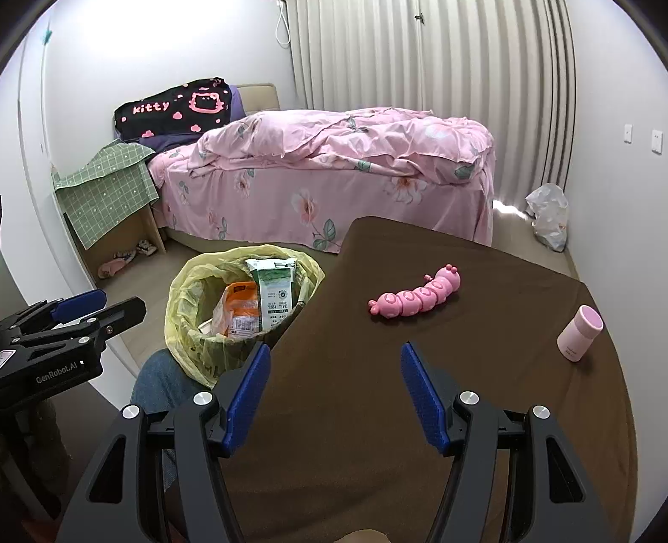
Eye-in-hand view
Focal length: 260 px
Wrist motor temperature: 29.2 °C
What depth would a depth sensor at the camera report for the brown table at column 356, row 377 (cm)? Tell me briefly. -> The camera is 24.5 cm from the brown table at column 356, row 377.
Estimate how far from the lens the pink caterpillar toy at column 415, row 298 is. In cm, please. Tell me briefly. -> It's 30.9 cm away.
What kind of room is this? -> A bedroom
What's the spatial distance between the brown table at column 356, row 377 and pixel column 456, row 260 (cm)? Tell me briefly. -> Around 28.7 cm, point to point.
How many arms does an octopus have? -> An octopus has eight arms.
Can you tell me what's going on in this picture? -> Dark robot grippers with blue tips are near a brown-covered table holding a pink segmented toy and a small pink bottle, with a lined trash bin and a pink floral bed behind it.
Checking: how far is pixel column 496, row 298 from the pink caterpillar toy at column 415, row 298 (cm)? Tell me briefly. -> Roughly 15.4 cm in a straight line.
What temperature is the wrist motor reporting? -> 29.2 °C
